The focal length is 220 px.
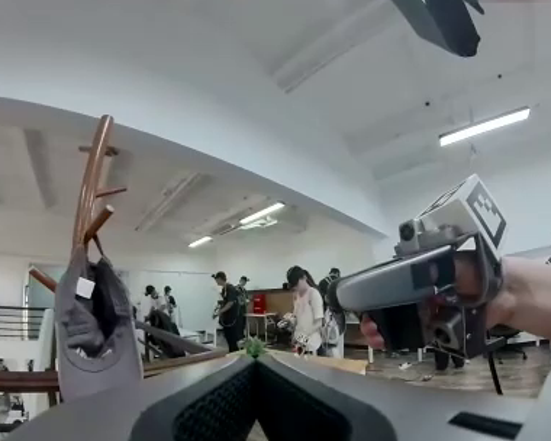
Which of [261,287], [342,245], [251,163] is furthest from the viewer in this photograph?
[261,287]

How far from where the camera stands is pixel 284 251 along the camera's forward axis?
17.246ft

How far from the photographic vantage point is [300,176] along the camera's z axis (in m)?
2.031

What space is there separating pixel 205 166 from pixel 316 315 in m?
1.580

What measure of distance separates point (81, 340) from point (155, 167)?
3.896 m

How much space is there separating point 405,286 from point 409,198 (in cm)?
415.0

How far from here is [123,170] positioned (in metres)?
3.420

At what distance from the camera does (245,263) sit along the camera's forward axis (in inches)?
226.46

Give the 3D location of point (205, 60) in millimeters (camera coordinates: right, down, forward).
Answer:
(-552, -1347, 1583)

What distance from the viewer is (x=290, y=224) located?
5046mm

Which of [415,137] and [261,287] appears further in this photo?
[261,287]

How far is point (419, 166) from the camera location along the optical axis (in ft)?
11.818

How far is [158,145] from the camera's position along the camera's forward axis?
1.139 meters

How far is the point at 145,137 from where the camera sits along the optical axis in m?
1.053

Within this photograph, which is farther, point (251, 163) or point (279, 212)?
point (279, 212)

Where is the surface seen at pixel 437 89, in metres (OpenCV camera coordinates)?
(2.040, -1.701, 2.289)

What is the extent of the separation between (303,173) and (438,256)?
1.984 m

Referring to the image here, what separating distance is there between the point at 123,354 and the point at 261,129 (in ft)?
6.054

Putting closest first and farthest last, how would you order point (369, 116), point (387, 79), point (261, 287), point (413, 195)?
point (387, 79), point (369, 116), point (413, 195), point (261, 287)

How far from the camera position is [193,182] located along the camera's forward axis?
3.928 m

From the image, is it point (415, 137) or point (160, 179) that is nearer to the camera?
point (415, 137)

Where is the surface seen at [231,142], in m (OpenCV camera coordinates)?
(-0.302, -0.548, 1.490)

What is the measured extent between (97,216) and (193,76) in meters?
1.588
